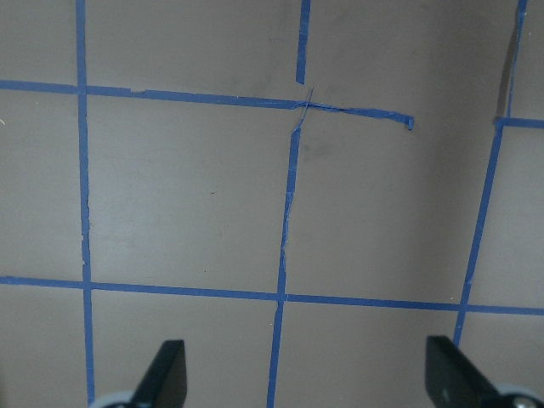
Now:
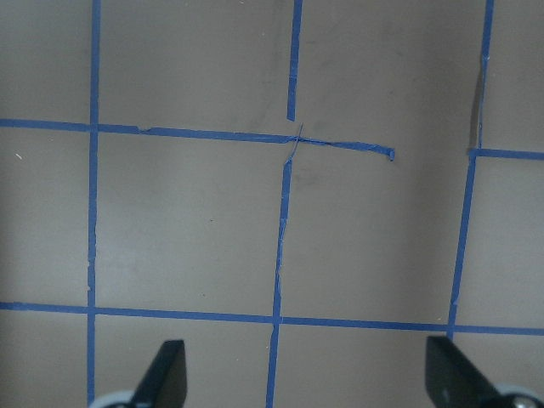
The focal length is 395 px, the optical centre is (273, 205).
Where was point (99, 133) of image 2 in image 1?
[88, 96]
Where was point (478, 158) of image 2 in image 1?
[505, 128]
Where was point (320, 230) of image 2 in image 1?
[330, 205]
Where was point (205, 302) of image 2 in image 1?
[206, 278]
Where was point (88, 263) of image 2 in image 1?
[82, 237]
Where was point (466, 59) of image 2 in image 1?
[499, 14]
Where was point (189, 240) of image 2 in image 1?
[188, 214]
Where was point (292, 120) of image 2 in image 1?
[302, 83]
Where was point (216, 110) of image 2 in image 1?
[217, 71]
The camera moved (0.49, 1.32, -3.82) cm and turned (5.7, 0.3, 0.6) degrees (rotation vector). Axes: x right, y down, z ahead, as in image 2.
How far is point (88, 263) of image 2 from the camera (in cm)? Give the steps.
In image 1: (82, 237)
Lens distortion: small
Without the rotation = (82, 237) rotated by (-5.7, -0.3, -0.6) degrees = (77, 279)
Shift in y = 279 − 263 = 16 px
Pixels from centre = 279 − 205 = 74 px
Depth = (focal length × move down − pixels from centre × move ahead) ÷ shift = (395 × 1.32 − 74 × (-3.82)) ÷ 16 = (521.4 − (-282.68)) ÷ 16 = 804.08 ÷ 16 = 50.3 cm
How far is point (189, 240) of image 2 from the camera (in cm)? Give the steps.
In image 1: (188, 214)
Lens distortion: small
Without the rotation = (188, 214) rotated by (-5.7, -0.3, -0.6) degrees = (186, 254)
Shift in y = 254 − 240 = 14 px
Pixels from centre = 254 − 205 = 49 px
Depth = (focal length × move down − pixels from centre × move ahead) ÷ shift = (395 × 1.32 − 49 × (-3.82)) ÷ 14 = (521.4 − (-187.18)) ÷ 14 = 708.58 ÷ 14 = 50.6 cm
